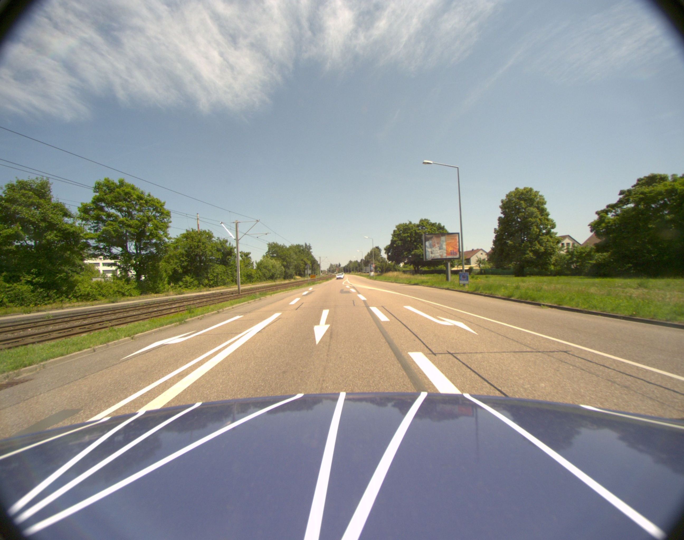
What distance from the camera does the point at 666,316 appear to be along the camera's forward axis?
6868mm

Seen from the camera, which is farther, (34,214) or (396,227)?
(396,227)

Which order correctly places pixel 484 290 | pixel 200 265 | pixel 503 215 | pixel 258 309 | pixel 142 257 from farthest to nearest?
pixel 503 215 → pixel 200 265 → pixel 142 257 → pixel 484 290 → pixel 258 309

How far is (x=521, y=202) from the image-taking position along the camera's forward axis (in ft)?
126

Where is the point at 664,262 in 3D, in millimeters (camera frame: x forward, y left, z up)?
(29616, -39577, 1261)

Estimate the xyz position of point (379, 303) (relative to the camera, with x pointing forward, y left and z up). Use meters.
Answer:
(12.64, -1.88, -1.64)

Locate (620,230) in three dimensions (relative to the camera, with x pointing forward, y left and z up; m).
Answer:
(25.46, -29.32, 4.42)

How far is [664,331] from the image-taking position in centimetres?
628

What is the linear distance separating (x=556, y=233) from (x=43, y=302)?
60047 mm

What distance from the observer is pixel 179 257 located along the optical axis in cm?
3133

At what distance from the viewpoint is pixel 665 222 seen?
68.5ft

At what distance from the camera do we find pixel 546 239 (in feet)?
120

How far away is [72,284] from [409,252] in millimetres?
56070

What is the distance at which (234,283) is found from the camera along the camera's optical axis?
140 ft

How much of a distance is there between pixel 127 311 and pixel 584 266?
183 ft

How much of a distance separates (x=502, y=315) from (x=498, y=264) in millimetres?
40171

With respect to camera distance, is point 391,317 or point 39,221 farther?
point 39,221

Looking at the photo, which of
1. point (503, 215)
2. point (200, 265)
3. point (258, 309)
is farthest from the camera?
point (503, 215)

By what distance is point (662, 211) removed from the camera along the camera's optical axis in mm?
21771

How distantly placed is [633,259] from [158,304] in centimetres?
5472

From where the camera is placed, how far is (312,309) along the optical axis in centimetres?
1125

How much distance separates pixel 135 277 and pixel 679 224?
4988 centimetres

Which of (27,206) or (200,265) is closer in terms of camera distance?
(27,206)
